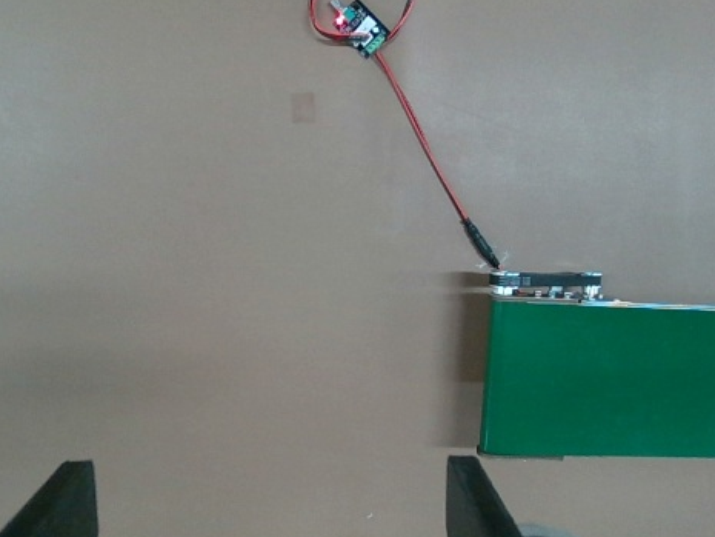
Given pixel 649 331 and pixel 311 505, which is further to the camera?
pixel 311 505

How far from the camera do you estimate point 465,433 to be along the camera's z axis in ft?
2.158

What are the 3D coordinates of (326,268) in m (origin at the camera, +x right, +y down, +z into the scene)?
(-0.033, 0.000, 0.616)

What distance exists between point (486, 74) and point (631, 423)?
37.2 centimetres

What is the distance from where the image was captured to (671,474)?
2.288 feet

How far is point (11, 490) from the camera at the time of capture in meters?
0.602

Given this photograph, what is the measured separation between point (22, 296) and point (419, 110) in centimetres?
44.5

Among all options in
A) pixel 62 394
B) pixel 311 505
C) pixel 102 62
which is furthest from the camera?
pixel 311 505

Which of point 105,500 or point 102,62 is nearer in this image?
point 102,62

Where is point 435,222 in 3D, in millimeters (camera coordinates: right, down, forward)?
(80, -48, 624)

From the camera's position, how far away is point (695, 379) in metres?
0.603

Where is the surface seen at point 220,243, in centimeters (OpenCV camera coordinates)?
(-14.0, -2.5, 59.9)

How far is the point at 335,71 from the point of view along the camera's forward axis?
0.591m

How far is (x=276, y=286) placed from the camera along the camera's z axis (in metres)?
0.611

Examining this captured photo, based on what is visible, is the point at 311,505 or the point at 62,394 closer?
the point at 62,394

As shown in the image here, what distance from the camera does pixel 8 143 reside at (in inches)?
22.01

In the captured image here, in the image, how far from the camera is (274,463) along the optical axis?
635 mm

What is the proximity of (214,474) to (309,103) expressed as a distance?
1.310 ft

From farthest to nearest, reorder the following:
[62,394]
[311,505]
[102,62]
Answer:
[311,505] > [62,394] > [102,62]

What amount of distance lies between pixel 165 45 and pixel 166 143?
9.6 cm

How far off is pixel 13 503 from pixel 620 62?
0.783 m

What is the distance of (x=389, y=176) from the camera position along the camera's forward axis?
612mm

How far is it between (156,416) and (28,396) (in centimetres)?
13.2
